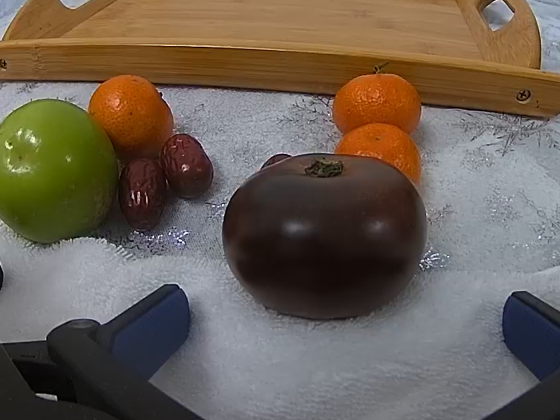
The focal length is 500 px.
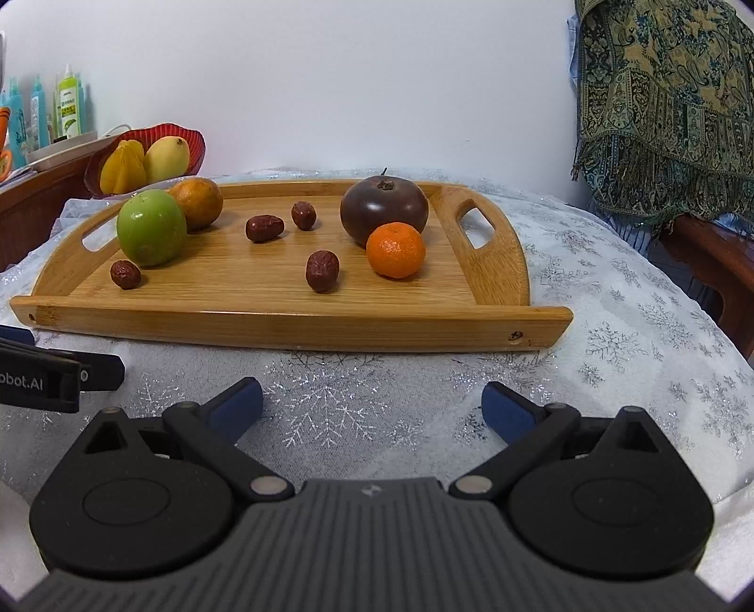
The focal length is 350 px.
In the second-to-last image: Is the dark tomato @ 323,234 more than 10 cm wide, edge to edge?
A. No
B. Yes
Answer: A
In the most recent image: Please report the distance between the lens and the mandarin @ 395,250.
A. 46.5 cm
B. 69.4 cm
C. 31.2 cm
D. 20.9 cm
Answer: D
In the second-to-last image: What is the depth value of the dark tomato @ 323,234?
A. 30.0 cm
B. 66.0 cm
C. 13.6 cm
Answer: C
